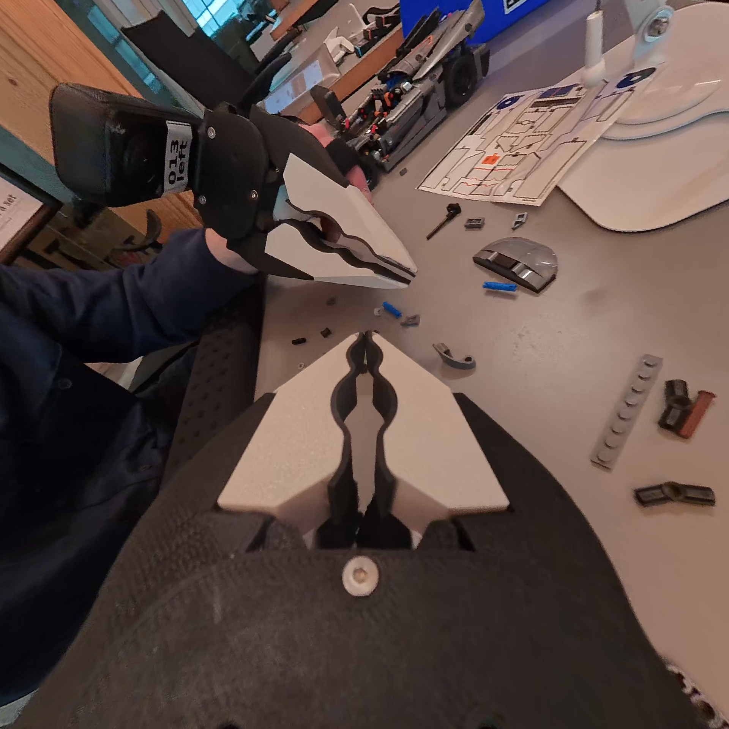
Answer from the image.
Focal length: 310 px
Prompt: What's the distance from my viewpoint to the point at (x=464, y=27)? Reply in plain English.
Response: From the viewpoint of this photo, the point at (x=464, y=27) is 34.9 cm away.

Prompt: At what distance from the camera does the point at (x=147, y=409) appear? Reply in plain English.
Response: The point at (x=147, y=409) has a depth from the camera of 44.2 cm.

Prompt: Estimate the camera's range to the point at (x=602, y=196). Reply in plain English.
Response: From the lens, the point at (x=602, y=196) is about 22.0 cm away.

